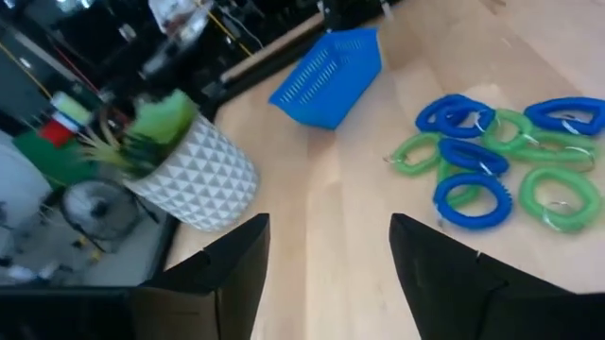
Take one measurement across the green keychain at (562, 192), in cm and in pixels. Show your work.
True size ≈ 4.4 cm
Edges: (547, 223), (573, 171)
Size in pixels = √((573 − 547)² + (223 − 171)²) = 58 px
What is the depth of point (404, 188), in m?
0.308
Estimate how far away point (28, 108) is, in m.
3.192
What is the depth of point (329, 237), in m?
0.322
